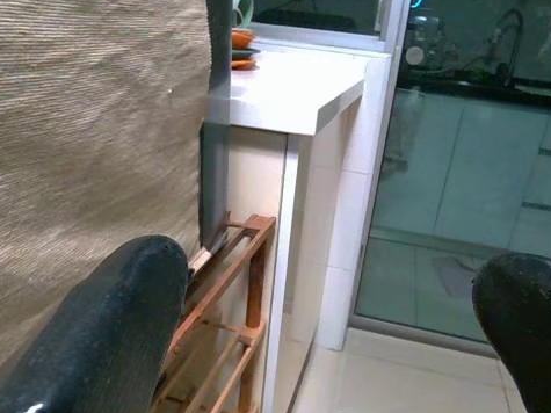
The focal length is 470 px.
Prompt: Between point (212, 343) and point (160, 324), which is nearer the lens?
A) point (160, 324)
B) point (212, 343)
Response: A

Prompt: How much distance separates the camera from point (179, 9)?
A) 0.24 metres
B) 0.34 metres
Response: B

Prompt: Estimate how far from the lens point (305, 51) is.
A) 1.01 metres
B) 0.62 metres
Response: A

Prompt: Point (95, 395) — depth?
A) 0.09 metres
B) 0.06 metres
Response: B

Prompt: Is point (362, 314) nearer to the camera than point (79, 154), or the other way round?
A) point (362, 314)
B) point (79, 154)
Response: B

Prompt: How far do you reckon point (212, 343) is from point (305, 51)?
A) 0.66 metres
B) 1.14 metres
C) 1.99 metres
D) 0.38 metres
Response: A

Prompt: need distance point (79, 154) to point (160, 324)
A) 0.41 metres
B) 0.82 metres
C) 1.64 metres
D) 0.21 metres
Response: D

